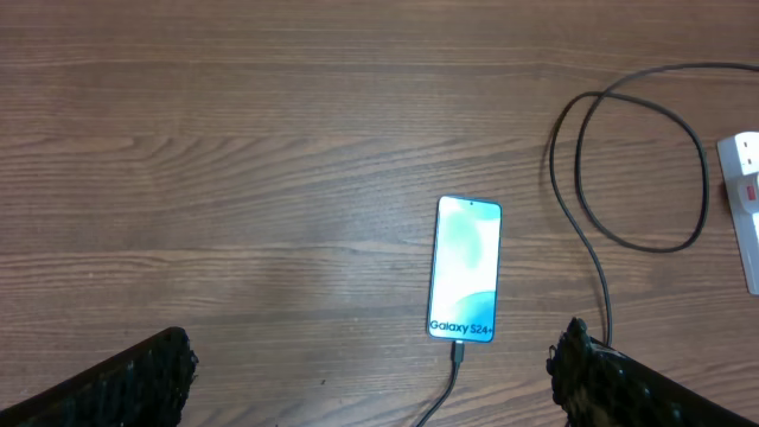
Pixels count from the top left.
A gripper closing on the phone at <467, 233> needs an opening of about 7 cm.
